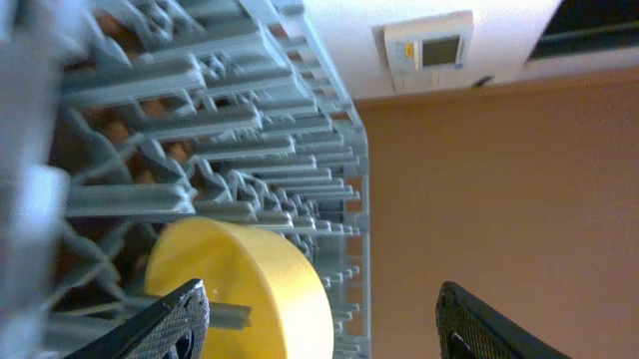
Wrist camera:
Prompt: What vertical correction in the tool frame aligns the tool tip with the dishwasher rack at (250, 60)? Give it in centimeters. Roughly is fine.
Response: up by 5

Prompt: Which side would I find the dishwasher rack on relative to my fingers, left or right?
Response: left

